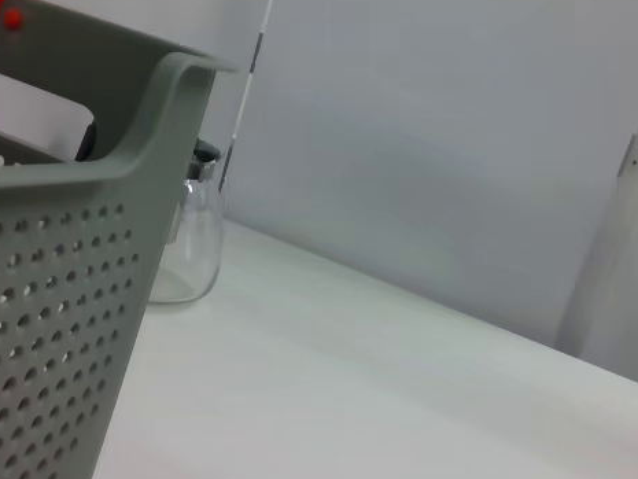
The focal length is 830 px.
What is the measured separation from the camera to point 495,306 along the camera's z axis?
85.9 cm

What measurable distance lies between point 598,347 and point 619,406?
0.582ft

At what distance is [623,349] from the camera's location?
34.83 inches

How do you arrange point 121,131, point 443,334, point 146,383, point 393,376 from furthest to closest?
point 443,334
point 393,376
point 146,383
point 121,131

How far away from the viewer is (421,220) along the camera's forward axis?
871mm

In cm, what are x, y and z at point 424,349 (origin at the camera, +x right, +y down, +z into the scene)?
(8.6, 9.0, 68.1)

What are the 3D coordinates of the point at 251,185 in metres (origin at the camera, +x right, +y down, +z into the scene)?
(-0.074, -0.059, 0.919)

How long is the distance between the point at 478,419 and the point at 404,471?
125 mm

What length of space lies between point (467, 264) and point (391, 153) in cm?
13.9

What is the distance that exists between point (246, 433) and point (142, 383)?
0.067 meters

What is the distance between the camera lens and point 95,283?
274mm

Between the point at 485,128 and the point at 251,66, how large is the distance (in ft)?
0.849

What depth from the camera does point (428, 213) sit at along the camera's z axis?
868mm

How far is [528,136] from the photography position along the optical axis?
2.734 ft

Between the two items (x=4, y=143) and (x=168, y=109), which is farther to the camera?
(x=4, y=143)

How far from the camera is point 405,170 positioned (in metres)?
0.870

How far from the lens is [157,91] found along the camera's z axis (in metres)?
0.259

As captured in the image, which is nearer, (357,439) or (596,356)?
(357,439)

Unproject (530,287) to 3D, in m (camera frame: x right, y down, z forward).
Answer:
(0.212, 0.048, 0.848)

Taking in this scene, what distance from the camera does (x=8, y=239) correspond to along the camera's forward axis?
0.723 feet

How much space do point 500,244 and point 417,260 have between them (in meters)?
0.085

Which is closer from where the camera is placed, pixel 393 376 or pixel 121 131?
pixel 121 131

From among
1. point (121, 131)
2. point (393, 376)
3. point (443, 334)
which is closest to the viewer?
point (121, 131)
